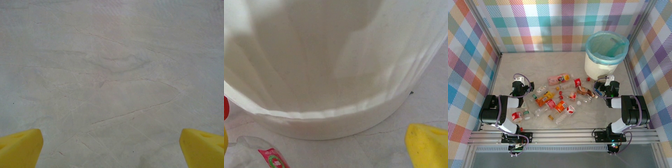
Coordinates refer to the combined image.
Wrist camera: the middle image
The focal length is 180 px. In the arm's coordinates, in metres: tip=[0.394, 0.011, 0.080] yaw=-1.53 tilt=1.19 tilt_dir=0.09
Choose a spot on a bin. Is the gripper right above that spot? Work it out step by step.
Bin: pixel (320, 47)
Spot straight below the gripper: (326, 165)
Offset right in the picture ~ 0.008 m (as if seen from straight overhead; perspective puts the point's pixel left of the landing spot)
Offset up in the picture ~ 0.011 m
Picture right, in the arm's axes = (cos(yaw), sin(yaw)) = (cos(-1.53), sin(-1.53)) = (0.041, -0.999)
Picture up, in the arm's axes = (-sin(yaw), cos(yaw)) = (0.999, 0.041)
Move = offset right * picture right + offset up * picture up = 0.008 * (0.041, -0.999) + 0.011 * (0.999, 0.041) = (0.011, -0.008) m
Target = tip + move = (0.394, 0.011) + (0.011, -0.008) = (0.405, 0.003) m
Length of the move = sqrt(0.011**2 + (-0.008)**2) = 0.014 m
Lined up (within 0.02 m)? 0.014 < 0.02, so yes
